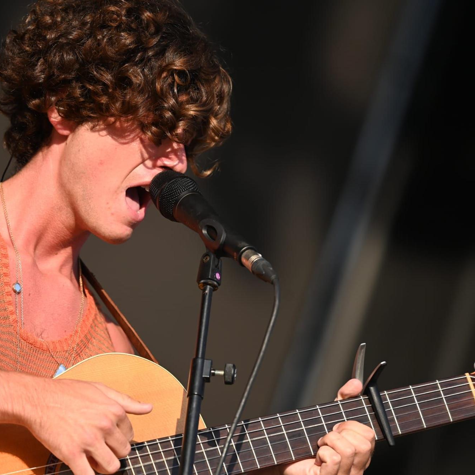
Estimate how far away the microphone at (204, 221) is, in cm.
509.1
